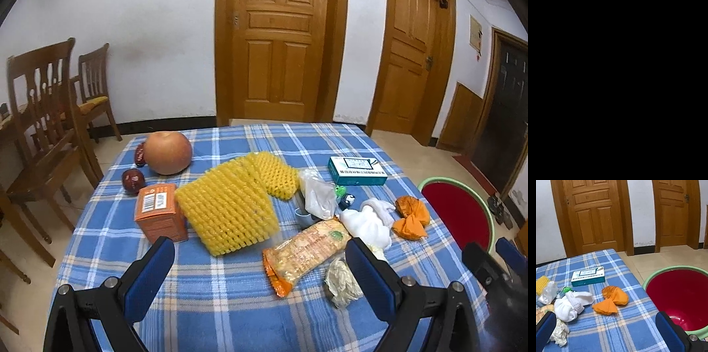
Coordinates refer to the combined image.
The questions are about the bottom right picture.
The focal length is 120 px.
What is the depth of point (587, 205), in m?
1.480
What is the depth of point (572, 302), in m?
0.233
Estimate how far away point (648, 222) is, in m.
1.471
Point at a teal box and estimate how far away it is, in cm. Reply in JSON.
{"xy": [588, 276], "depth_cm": 33.2}
